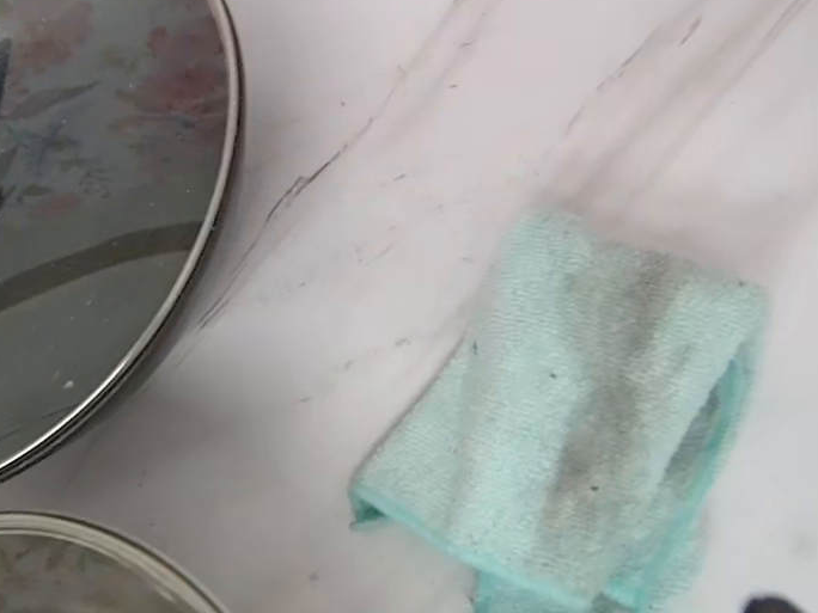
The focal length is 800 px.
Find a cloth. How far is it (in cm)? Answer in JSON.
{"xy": [574, 434], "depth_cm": 31.7}
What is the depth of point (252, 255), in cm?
43.8
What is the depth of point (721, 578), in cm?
31.5
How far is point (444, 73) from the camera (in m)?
0.443
